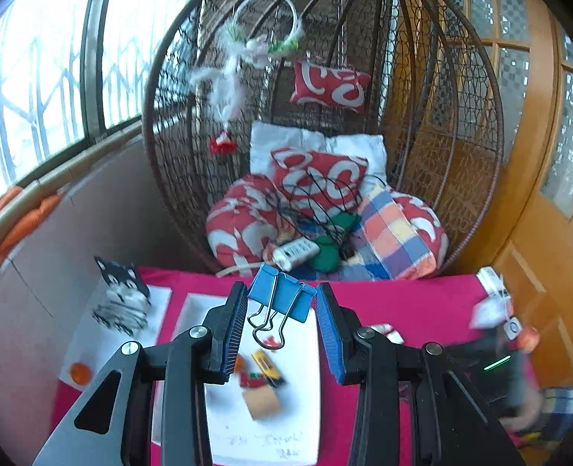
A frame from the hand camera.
At which pixel can you see a white tray, and how far away, in centimetres? Format: JSON Answer: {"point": [302, 433], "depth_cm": 27.1}
Point to the wicker hanging chair, then give the depth in centimetres. Format: JSON Answer: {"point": [454, 137], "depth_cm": 61.2}
what depth is pixel (236, 63) at
In centimetres, please. Format: JSON Answer: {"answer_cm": 42.6}
